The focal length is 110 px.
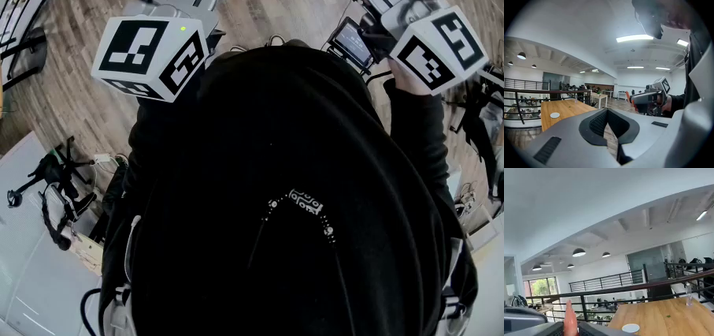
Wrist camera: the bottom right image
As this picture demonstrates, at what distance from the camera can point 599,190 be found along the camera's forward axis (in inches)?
68.21

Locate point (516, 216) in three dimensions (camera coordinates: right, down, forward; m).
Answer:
(-2.365, -1.100, 2.259)

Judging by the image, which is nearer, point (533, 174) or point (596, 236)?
point (533, 174)

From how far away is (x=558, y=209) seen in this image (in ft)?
6.621

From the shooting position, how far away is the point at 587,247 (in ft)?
21.003

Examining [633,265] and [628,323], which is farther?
[633,265]

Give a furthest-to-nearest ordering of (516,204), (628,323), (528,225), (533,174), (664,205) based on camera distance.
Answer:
(664,205)
(528,225)
(516,204)
(533,174)
(628,323)

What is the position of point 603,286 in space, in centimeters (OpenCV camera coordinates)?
(-29.3, 211.8, 661.0)

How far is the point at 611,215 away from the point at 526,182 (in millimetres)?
1878

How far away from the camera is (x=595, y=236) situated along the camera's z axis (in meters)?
5.512

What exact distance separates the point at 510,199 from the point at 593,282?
6106 mm

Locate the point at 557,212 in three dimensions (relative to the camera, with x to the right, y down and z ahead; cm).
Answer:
(-97.1, -82.3, 202.3)

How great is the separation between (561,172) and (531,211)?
4.012 ft

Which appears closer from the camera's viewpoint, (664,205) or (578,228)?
(578,228)

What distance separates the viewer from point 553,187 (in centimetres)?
212.1

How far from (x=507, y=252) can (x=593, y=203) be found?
243.8 cm

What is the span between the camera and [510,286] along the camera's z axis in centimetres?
219.3

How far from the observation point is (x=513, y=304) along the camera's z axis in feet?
4.247

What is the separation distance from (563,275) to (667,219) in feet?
22.734

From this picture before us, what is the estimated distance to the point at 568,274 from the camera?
287.67 inches

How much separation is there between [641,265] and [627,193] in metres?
5.283

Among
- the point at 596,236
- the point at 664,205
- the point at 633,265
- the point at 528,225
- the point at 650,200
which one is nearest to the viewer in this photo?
the point at 650,200

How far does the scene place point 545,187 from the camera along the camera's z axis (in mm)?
2091
